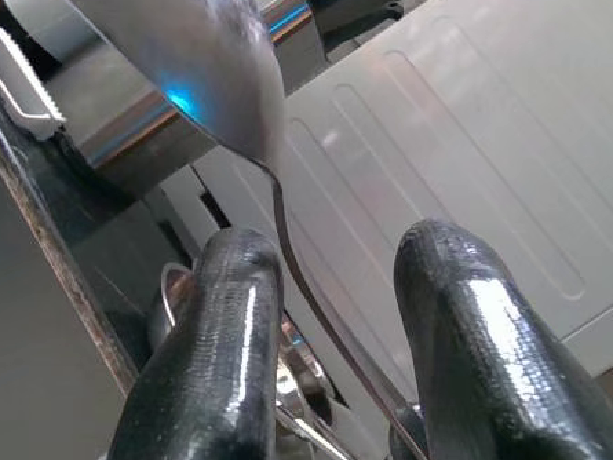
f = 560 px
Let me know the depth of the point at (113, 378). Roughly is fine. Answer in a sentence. The range from the camera to the point at (113, 378) is 314 millimeters.
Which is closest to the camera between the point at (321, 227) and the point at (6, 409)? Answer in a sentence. Between the point at (321, 227) and the point at (6, 409), the lens is nearest to the point at (6, 409).
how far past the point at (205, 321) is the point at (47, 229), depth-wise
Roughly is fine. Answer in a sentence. The extra depth of the point at (47, 229) over the point at (205, 321) is 267 millimeters.
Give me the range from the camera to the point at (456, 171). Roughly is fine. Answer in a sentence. The image puts the point at (456, 171) at a depth of 698 millimeters.
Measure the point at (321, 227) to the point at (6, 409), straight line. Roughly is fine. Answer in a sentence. As the crow flies, the point at (321, 227) to the point at (6, 409) is 462 millimeters.
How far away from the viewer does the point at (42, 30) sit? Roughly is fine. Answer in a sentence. The camera is separated from the point at (42, 30) by 438 millimeters.
